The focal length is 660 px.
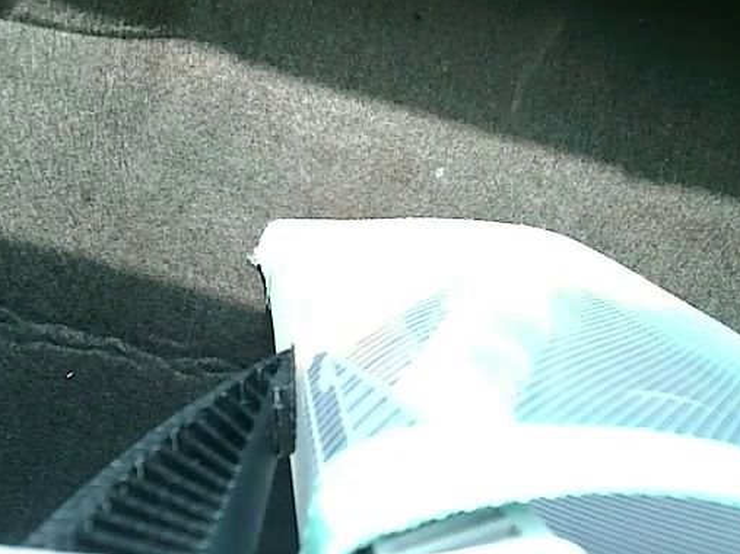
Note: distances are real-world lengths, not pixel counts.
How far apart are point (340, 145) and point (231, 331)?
90 millimetres

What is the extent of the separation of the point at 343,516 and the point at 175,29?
0.243 meters

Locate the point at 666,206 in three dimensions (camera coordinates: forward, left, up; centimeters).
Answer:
(28.2, -12.4, 3.0)

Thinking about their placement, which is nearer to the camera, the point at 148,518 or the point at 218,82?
the point at 148,518

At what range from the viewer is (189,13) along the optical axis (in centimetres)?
27.6

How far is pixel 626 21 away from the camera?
285 millimetres

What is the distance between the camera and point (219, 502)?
0.098m

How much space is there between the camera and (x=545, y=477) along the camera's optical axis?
0.310 feet

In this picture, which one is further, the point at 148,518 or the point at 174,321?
the point at 174,321

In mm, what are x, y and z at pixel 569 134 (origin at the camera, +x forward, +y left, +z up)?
(281, -84, 60)

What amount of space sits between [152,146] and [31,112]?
0.051 metres

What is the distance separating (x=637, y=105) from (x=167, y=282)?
0.689ft

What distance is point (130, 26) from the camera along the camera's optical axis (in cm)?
27.5

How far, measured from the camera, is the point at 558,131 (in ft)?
0.922

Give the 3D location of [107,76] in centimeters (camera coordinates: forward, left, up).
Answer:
(27.3, 10.9, 8.3)

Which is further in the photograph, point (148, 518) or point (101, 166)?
point (101, 166)

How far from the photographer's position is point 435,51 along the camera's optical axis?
280mm

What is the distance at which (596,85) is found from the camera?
283 millimetres

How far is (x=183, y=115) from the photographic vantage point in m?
0.274

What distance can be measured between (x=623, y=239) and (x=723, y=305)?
5.0 centimetres

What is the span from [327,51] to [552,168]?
106 mm
